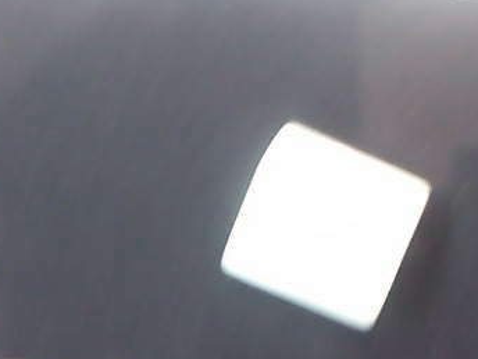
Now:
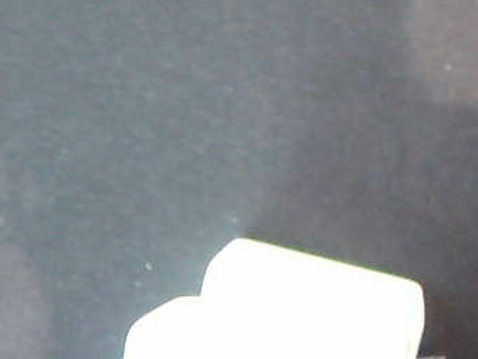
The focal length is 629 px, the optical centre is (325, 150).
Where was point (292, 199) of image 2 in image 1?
out of view
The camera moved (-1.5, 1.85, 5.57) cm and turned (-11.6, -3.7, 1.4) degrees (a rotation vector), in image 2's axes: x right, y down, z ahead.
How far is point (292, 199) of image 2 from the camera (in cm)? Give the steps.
Match in image 1: out of view, so can't triangulate
Depth ≈ 14.5 cm
